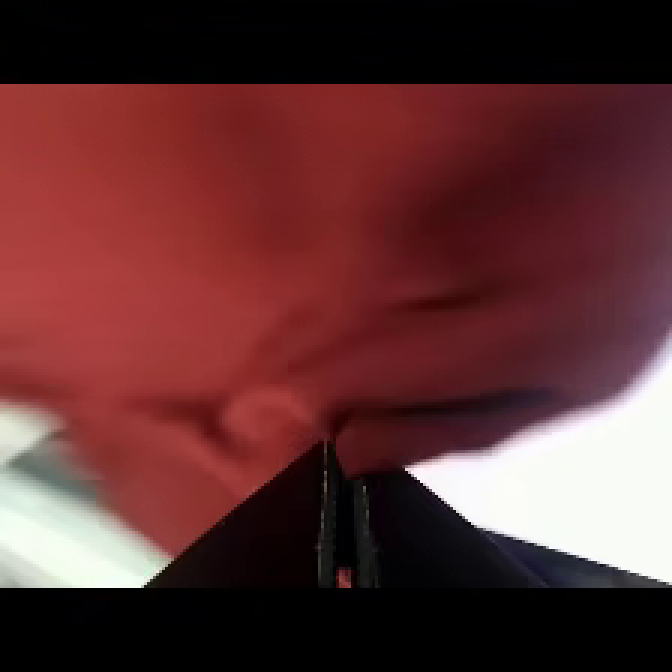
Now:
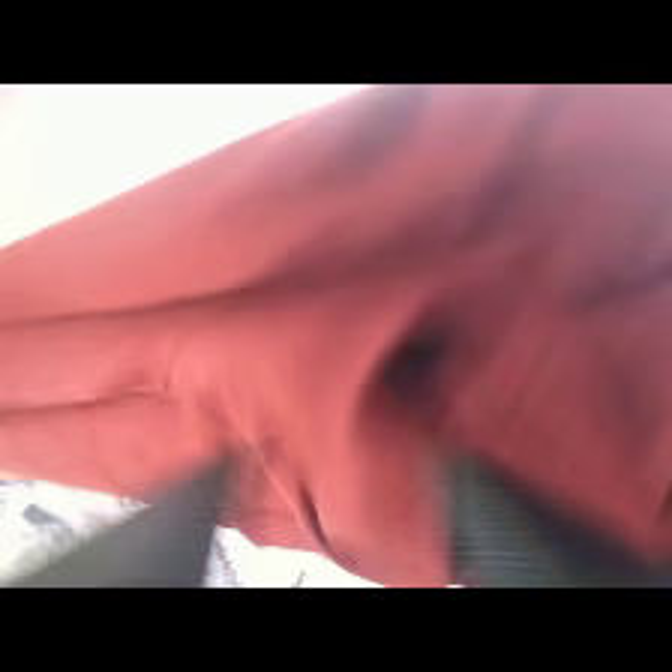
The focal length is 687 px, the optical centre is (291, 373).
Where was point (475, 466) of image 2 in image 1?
on the gripper
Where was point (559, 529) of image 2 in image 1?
on the gripper
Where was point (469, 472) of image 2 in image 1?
on the gripper
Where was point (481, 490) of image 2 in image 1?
on the gripper
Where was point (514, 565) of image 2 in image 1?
on the gripper
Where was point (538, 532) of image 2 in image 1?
on the gripper
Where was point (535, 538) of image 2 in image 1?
on the gripper
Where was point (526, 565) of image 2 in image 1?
on the gripper
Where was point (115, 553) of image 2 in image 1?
on the gripper
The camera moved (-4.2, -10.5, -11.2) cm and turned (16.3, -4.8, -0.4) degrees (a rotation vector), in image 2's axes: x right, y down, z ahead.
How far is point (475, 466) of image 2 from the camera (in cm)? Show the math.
Match in image 1: it moves with the camera, so can't triangulate
Estimated depth ≈ 14.6 cm
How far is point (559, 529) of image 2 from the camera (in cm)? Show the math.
Match in image 1: it moves with the camera, so can't triangulate
Estimated depth ≈ 11.3 cm
